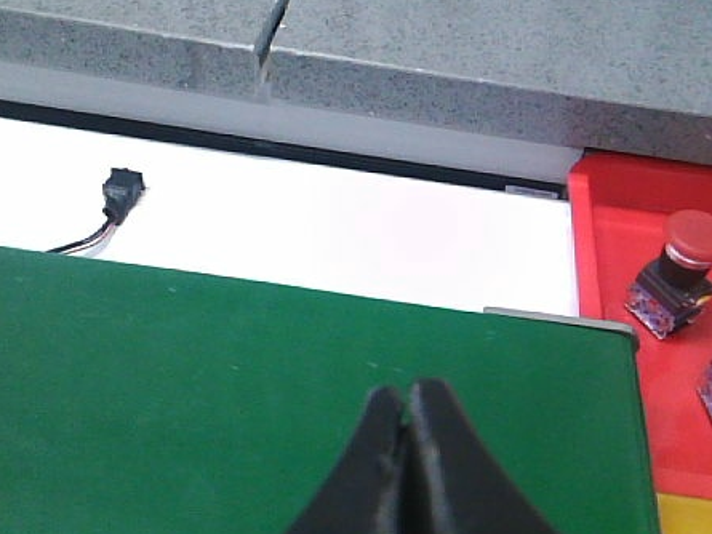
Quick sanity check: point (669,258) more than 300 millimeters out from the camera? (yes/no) yes
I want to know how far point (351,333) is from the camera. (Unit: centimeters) 37.8 centimeters, roughly.
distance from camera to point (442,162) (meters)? Estimated at 0.562 meters.
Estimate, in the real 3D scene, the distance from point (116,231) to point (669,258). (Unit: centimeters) Just about 33.8 centimeters.
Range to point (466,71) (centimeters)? Its depth is about 49.3 centimeters.
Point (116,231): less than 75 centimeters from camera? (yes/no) yes
